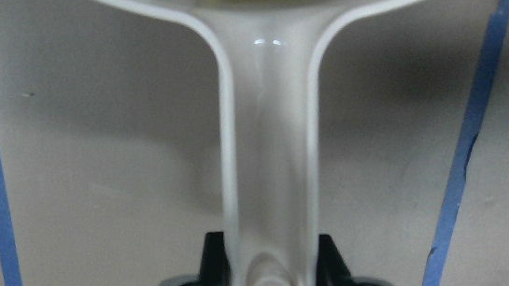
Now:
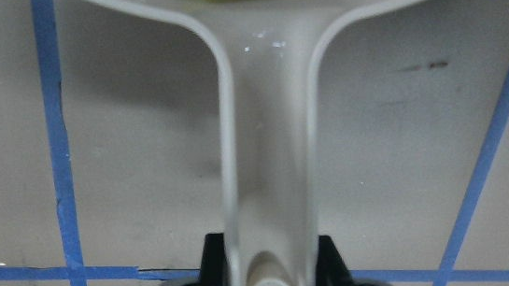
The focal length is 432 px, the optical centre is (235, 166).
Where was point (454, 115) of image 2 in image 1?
out of view
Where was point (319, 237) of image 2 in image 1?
on the gripper
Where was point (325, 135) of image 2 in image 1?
out of view
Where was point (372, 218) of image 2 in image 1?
out of view
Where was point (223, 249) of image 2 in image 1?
on the gripper
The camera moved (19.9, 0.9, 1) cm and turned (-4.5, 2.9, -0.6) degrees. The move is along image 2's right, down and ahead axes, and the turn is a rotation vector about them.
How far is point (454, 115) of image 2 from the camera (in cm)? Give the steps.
In image 1: out of view, so can't triangulate
Depth by eye ≈ 23.3 cm
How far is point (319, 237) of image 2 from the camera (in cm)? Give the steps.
In image 1: it moves with the camera, so can't triangulate
Depth by eye ≈ 14.9 cm
